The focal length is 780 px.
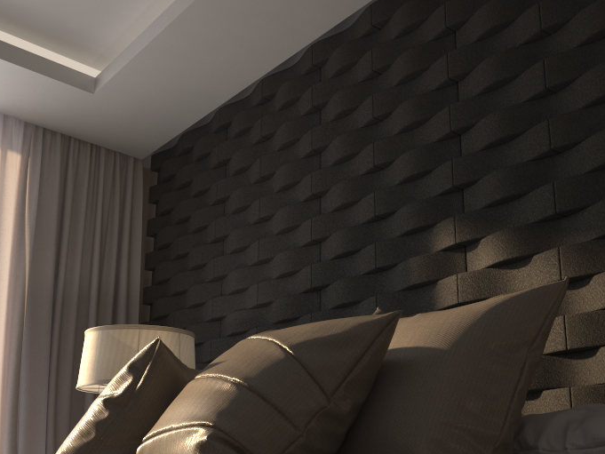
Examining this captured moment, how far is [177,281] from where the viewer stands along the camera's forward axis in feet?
13.6

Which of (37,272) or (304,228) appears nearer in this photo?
(304,228)

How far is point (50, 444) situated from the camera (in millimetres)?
3934

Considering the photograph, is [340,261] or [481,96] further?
[340,261]

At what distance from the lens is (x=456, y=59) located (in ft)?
8.83

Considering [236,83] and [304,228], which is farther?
[236,83]

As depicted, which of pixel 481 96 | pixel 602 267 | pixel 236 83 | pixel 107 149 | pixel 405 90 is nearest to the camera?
pixel 602 267

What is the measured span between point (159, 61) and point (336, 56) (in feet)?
2.88

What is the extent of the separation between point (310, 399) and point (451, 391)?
0.29 meters

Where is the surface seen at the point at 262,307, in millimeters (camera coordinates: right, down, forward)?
(-176, 361, 3495)

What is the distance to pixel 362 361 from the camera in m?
1.62

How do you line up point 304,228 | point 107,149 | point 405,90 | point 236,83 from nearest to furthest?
1. point 405,90
2. point 304,228
3. point 236,83
4. point 107,149

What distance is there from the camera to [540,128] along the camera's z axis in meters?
2.32

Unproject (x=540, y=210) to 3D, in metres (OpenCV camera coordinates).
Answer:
(0.71, -0.05, 2.27)

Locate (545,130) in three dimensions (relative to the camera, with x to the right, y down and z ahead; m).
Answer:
(0.73, -0.29, 2.30)

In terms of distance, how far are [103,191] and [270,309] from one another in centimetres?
162

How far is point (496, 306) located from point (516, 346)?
0.10 m

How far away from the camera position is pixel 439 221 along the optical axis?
8.65 ft

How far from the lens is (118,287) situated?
4496 mm

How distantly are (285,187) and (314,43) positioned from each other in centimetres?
64

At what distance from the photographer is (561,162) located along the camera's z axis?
7.49ft

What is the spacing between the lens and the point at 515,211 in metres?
2.39

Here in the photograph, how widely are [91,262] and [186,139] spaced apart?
2.84 ft
